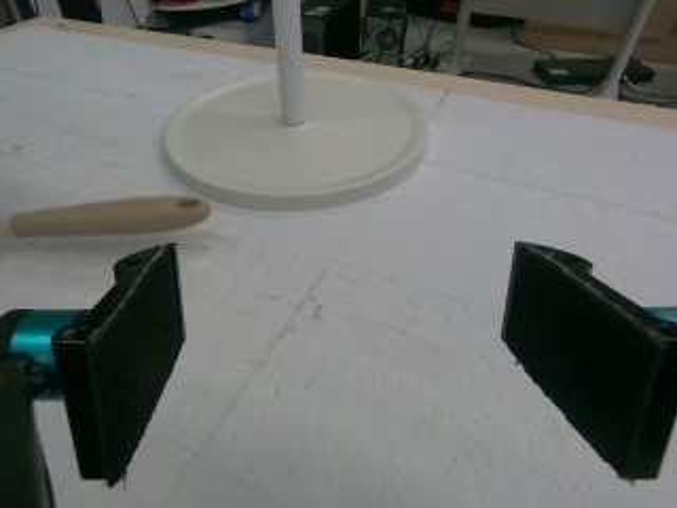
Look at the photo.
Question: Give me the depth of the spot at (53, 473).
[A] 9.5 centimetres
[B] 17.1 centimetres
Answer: [B]

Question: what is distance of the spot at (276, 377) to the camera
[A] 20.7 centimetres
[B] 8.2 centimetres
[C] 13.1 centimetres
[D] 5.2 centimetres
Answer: [A]

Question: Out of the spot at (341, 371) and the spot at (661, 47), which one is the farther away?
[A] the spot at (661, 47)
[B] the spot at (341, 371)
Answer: [A]

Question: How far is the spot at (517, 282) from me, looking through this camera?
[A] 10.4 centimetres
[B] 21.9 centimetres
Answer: [A]

